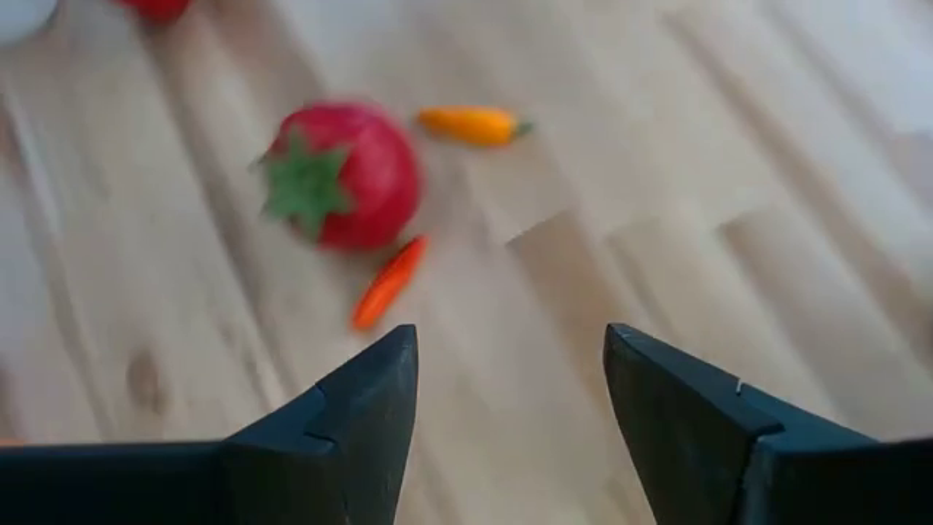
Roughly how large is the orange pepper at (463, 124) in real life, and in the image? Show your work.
Actual span ≈ 5.8 cm
Edge pixels: (418, 122), (529, 129)
Apparent span = √((529 − 418)² + (129 − 122)²) = 111 px
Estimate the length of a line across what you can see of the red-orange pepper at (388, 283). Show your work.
Actual span ≈ 5.6 cm
Edge pixels: (353, 327), (426, 238)
Apparent span = √((426 − 353)² + (327 − 238)²) = 115 px
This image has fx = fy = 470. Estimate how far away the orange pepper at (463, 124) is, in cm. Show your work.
Distance = focal length × actual span ÷ apparent span = 470 × 5.8 ÷ 111 = 24.6 cm
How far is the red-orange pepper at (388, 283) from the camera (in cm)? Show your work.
Distance = focal length × actual span ÷ apparent span = 470 × 5.6 ÷ 115 = 22.9 cm
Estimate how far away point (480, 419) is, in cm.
22.1
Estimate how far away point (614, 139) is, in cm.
24.0
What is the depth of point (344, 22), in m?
0.269
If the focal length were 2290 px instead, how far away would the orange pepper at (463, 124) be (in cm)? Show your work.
Distance = focal length × actual span ÷ apparent span = 2290 × 5.8 ÷ 111 = 119.7 cm
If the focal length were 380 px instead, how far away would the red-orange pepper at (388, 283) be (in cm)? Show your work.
Distance = focal length × actual span ÷ apparent span = 380 × 5.6 ÷ 115 = 18.5 cm
